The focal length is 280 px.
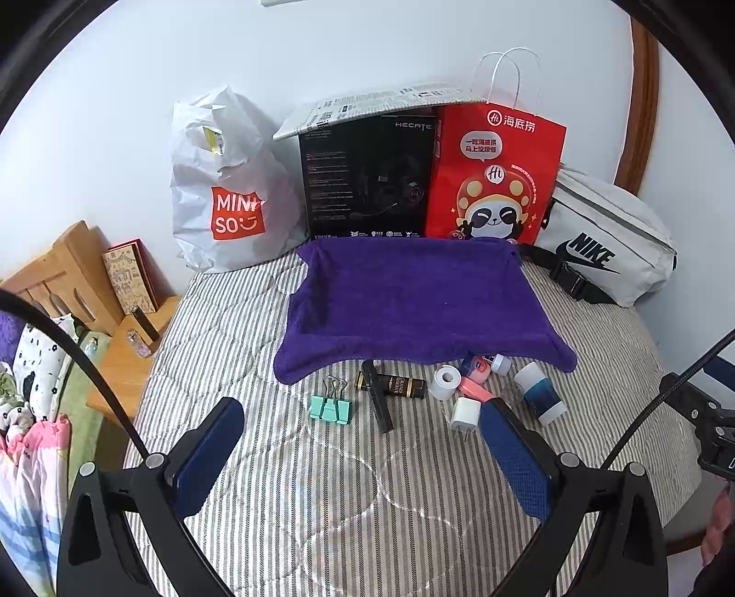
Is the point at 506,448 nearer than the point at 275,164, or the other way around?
the point at 506,448

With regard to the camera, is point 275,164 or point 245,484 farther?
point 275,164

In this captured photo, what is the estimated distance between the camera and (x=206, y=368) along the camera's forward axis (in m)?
0.33

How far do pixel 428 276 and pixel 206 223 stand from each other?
14.24 inches

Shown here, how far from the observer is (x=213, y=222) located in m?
0.37

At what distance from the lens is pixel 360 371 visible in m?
0.32

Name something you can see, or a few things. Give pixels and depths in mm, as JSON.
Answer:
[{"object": "white charger", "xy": [465, 412], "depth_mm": 265}, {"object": "black stick", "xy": [379, 404], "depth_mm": 279}, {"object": "mint binder clip", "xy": [332, 407], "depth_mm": 285}, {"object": "dark brown tube", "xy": [395, 385], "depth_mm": 306}, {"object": "white tape roll", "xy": [444, 381], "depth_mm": 285}, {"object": "white Miniso bag", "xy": [225, 193], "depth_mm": 348}]

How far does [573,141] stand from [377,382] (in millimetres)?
650

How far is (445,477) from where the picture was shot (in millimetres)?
241

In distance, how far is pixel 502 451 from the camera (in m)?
0.09

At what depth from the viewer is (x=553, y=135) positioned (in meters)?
0.31

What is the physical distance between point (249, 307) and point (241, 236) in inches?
4.39

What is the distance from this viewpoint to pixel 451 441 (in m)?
0.27

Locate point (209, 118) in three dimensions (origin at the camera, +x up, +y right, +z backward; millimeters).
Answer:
(237, -182, -234)

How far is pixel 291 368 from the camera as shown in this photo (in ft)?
1.04

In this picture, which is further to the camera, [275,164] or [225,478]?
[275,164]

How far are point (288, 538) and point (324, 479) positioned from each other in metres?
0.07

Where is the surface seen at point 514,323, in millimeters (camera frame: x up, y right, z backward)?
(-6, 221, -368)
